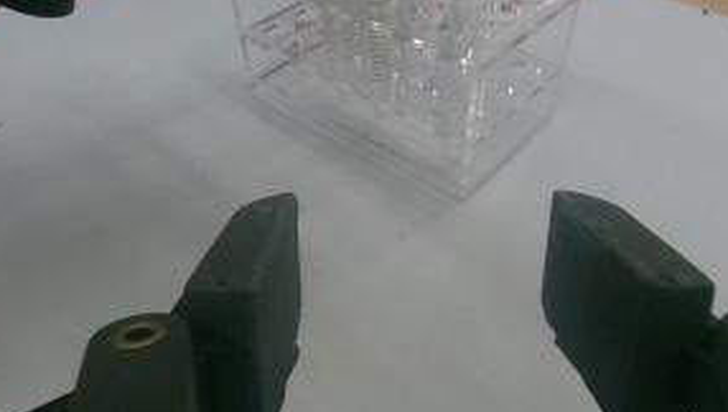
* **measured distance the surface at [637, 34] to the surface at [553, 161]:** 14.3 centimetres.
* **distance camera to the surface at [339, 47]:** 26.2 centimetres.
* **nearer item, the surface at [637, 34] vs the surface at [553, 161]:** The surface at [553, 161].
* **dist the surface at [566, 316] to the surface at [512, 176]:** 18.0 centimetres.
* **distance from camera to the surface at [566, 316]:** 9.5 centimetres.
